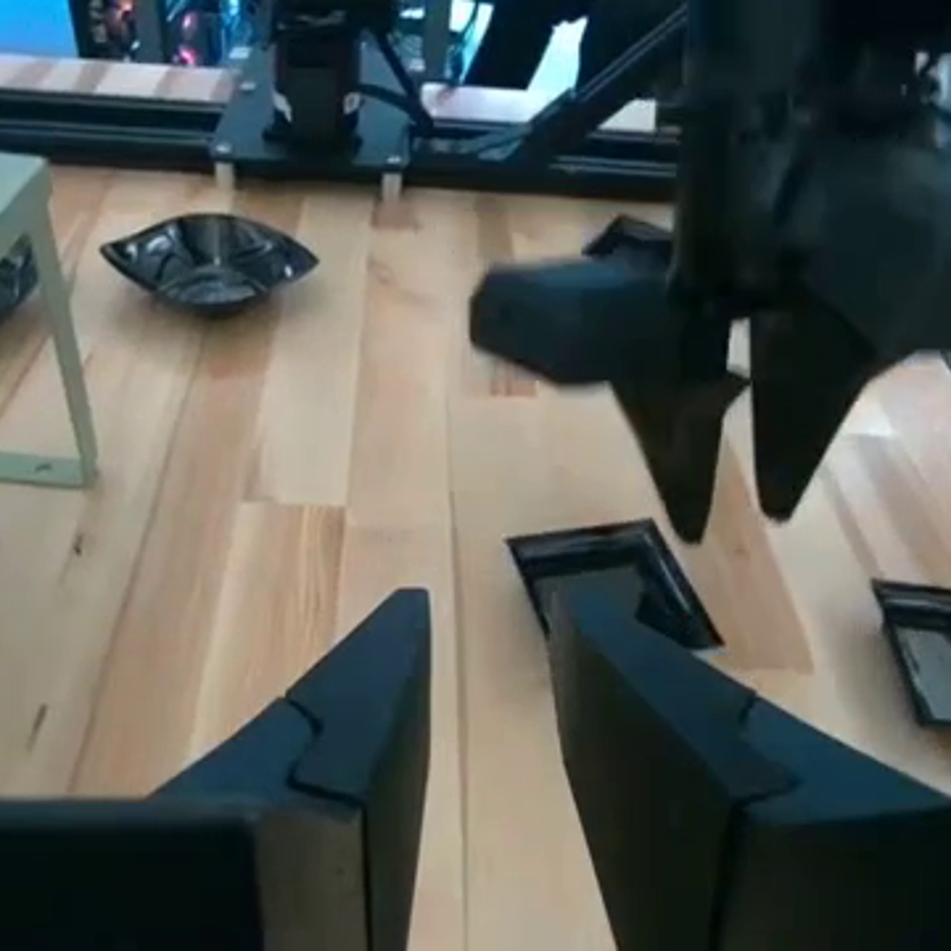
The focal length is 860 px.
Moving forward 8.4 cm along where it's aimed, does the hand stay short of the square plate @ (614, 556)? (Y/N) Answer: Y
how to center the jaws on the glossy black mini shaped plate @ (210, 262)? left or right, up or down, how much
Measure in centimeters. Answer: left 12.2 cm, up 1.1 cm
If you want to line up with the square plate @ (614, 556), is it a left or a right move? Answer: right
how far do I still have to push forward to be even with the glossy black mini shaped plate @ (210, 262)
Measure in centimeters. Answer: around 36.8 cm
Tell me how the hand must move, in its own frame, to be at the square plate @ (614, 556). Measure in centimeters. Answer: right 6.6 cm, down 8.5 cm, forward 20.9 cm
